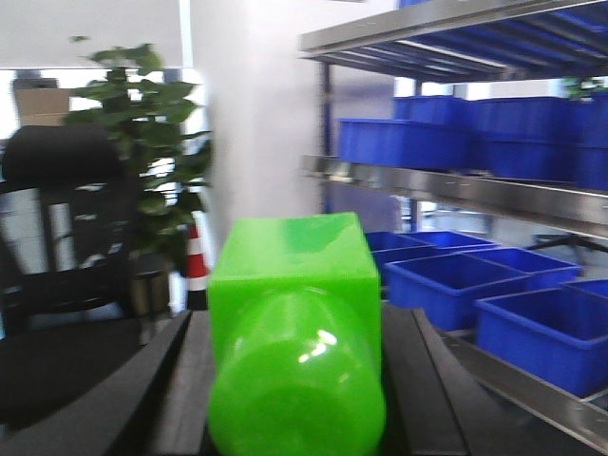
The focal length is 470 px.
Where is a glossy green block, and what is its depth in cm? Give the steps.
Location: (294, 276)
Opposite edges: (212, 334), (381, 334)
Size in the image = 381 - 212 = 169 px
Physical size ~ 3.0 cm
Distance from the camera = focal length * physical size / size in the image = 470 * 3.0 / 169 = 8.3 cm
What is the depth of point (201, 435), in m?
0.080
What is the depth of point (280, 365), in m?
0.073
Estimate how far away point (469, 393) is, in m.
0.079
